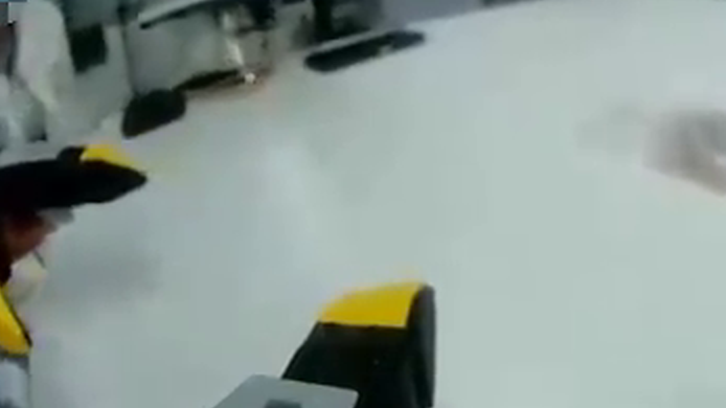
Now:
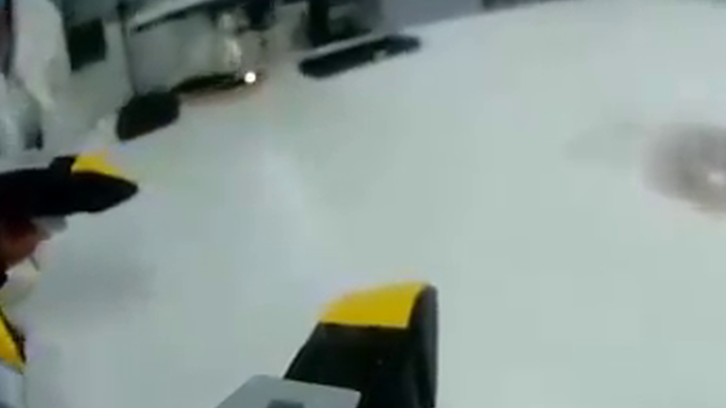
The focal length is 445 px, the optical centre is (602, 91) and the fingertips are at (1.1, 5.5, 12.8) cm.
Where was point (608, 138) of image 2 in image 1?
[609, 126]
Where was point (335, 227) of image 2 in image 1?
[343, 216]
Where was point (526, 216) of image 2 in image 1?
[531, 202]
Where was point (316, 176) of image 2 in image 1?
[321, 170]
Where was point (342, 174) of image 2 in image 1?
[346, 168]
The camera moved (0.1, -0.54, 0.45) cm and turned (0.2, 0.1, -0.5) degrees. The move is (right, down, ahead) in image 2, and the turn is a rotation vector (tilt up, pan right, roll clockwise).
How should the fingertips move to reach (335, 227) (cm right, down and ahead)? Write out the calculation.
In image 1: (343, 216)
Lens distortion: too large to triangulate
Estimated depth ~ 21.5 cm
Right of the camera ~ -15.5 cm
Down from the camera ~ 7.9 cm
Offset = (right, down, depth) - fingertips = (-15.5, 7.9, 21.5) - (1.1, 5.5, 12.8) = (-16.6, 2.4, 8.7) cm
Between the fingers? no
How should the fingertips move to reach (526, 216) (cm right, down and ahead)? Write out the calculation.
In image 1: (531, 202)
Lens distortion: too large to triangulate
Estimated depth ~ 24.3 cm
Right of the camera ~ -4.4 cm
Down from the camera ~ 7.1 cm
Offset = (right, down, depth) - fingertips = (-4.4, 7.1, 24.3) - (1.1, 5.5, 12.8) = (-5.5, 1.6, 11.5) cm
Between the fingers? no
